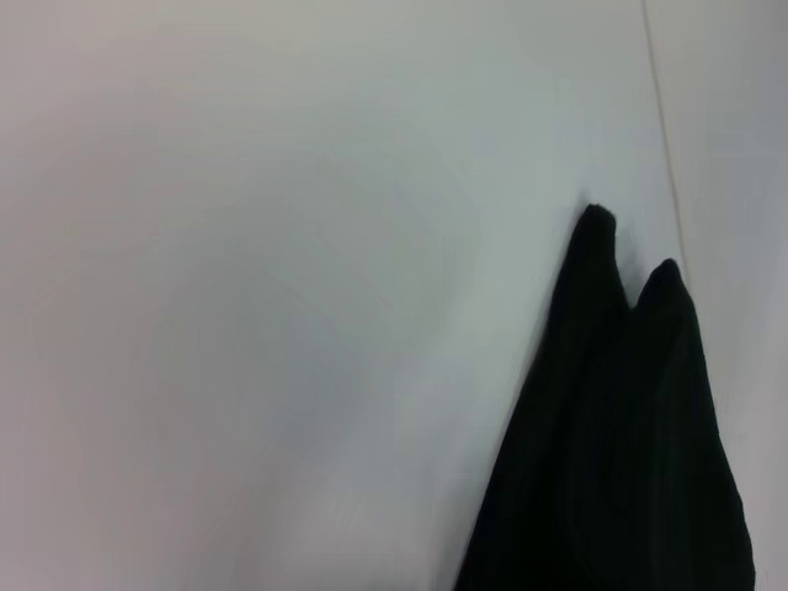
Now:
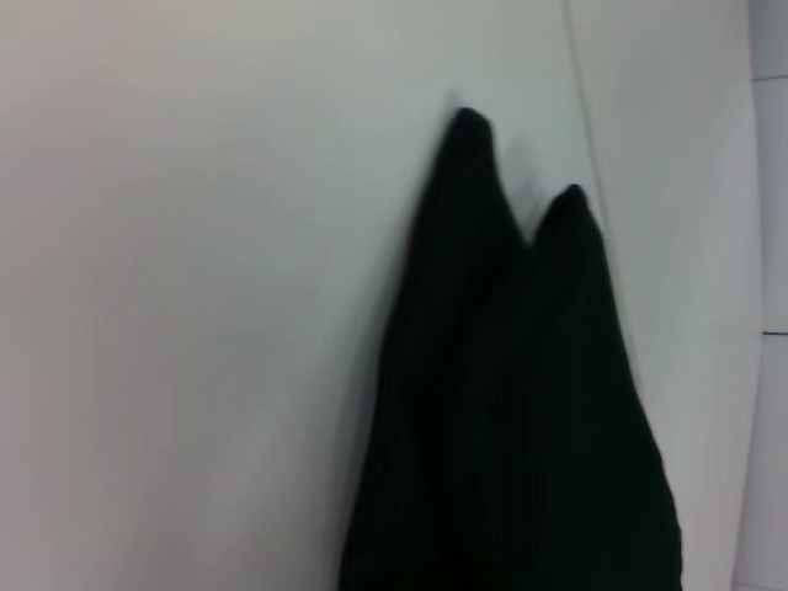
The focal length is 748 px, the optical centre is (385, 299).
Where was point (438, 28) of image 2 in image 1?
[574, 145]
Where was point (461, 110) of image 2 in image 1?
[590, 206]
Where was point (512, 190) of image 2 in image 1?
[620, 263]
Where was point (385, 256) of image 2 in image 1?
[534, 333]
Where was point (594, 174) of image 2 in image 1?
[679, 242]
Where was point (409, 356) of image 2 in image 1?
[550, 413]
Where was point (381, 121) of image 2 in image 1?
[535, 227]
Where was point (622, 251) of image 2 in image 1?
[701, 306]
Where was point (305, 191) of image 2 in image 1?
[489, 290]
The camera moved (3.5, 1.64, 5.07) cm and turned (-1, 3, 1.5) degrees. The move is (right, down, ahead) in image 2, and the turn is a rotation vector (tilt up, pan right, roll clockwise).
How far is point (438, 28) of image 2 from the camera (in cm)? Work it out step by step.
In image 1: (574, 145)
Lens distortion: small
With the camera's turn undone = (574, 145) rotated by (1, -3, -1.5) degrees = (529, 129)
Parallax in y = 129 - 28 = 101 px
Pixels from centre = 129 - 299 = -170 px
Depth = (focal length * move down - pixels from centre * move ahead) / parallax = (748 * 1.64 - (-170) * 5.07) / 101 = (1226.72 - (-861.9)) / 101 = 2088.62 / 101 = 20.7 cm
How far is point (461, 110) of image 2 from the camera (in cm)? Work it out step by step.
In image 1: (590, 206)
Lens distortion: small
With the camera's turn undone = (590, 206) rotated by (1, -3, -1.5) degrees = (546, 189)
Parallax in x = 546 - 461 = 85 px
Pixels from centre = 546 - 385 = 161 px
Depth = (focal length * move right - pixels from centre * move ahead) / parallax = (748 * 3.5 - 161 * 5.07) / 85 = (2618 - 816.27) / 85 = 1801.73 / 85 = 21.2 cm
